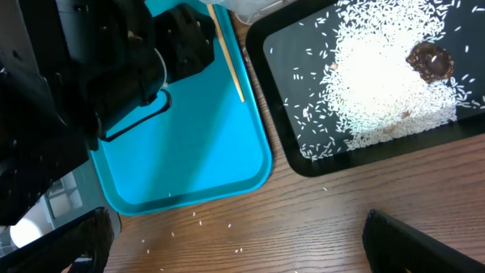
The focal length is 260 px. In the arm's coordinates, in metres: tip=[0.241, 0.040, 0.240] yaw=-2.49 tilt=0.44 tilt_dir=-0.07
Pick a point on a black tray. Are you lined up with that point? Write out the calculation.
Black tray: at (477, 122)
Where the gripper would land: (304, 128)
Gap right in the picture: about 0.167 m
Gap up in the picture: about 0.017 m
Picture right, in the arm's axes = (cos(yaw), sin(yaw)) = (cos(-2.49), sin(-2.49)) = (-0.795, -0.606)
Picture up, in the arm's axes = (-sin(yaw), cos(yaw)) = (0.606, -0.795)
Move = gap right * picture right + gap up * picture up = 0.167 * (-0.795, -0.606) + 0.017 * (0.606, -0.795) = (-0.122, -0.115) m
Goal = tip + move = (0.241, 0.040) + (-0.122, -0.115) = (0.119, -0.075) m
Distance to move = sqrt((-0.122)^2 + (-0.115)^2) = 0.168 m
Lined up (within 0.02 m)? 0.168 >= 0.02, so no
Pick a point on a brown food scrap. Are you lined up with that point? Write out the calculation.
Brown food scrap: at (430, 61)
Where the gripper would land: (304, 128)
Gap right in the picture: about 0.119 m
Gap up in the picture: about 0.077 m
Picture right, in the arm's axes = (cos(yaw), sin(yaw)) = (cos(-2.49), sin(-2.49)) = (-0.795, -0.606)
Picture up, in the arm's axes = (-sin(yaw), cos(yaw)) = (0.606, -0.795)
Move = gap right * picture right + gap up * picture up = 0.119 * (-0.795, -0.606) + 0.077 * (0.606, -0.795) = (-0.048, -0.133) m
Goal = tip + move = (0.241, 0.040) + (-0.048, -0.133) = (0.193, -0.093) m
Distance to move = sqrt((-0.048)^2 + (-0.133)^2) = 0.141 m
Lined up (within 0.02 m)? 0.141 >= 0.02, so no
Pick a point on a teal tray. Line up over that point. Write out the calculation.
Teal tray: at (191, 159)
Where the gripper would land: (304, 128)
Gap right in the picture: about -0.162 m
Gap up in the picture: about -0.055 m
Picture right, in the arm's axes = (cos(yaw), sin(yaw)) = (cos(-2.49), sin(-2.49)) = (-0.795, -0.606)
Picture up, in the arm's axes = (-sin(yaw), cos(yaw)) = (0.606, -0.795)
Move = gap right * picture right + gap up * picture up = -0.162 * (-0.795, -0.606) + (-0.055) * (0.606, -0.795) = (0.095, 0.142) m
Goal = tip + move = (0.241, 0.040) + (0.095, 0.142) = (0.336, 0.182) m
Distance to move = sqrt(0.095^2 + 0.142^2) = 0.171 m
Lined up before moving (within 0.02 m)? 0.171 >= 0.02, so no
